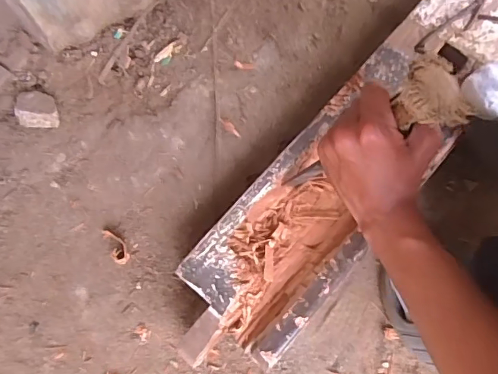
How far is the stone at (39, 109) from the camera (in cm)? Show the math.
Edge pixels: (13, 109), (57, 109)
True size ≈ 5.6 cm
Size in pixels = 57 − 13 = 44 px
Focal length ≈ 470 px
Depth = focal length × true size ÷ size in pixels = 470 × 5.6 ÷ 44 = 59.8 cm
